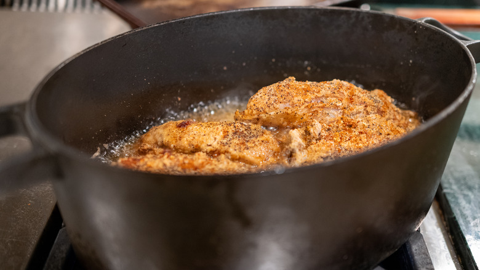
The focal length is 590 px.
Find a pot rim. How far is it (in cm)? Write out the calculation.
Location: (87, 159)
Edges: (25, 119), (474, 82)
Span in the image = √((474 − 25)² + (119 − 82)²) = 451 px
Actual span ≈ 27.5 cm
Depth = focal length × actual span ÷ span in the image = 590 × 27.5 ÷ 451 = 36.0 cm
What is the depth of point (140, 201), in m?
0.36
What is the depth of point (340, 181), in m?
0.36
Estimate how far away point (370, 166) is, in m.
0.36
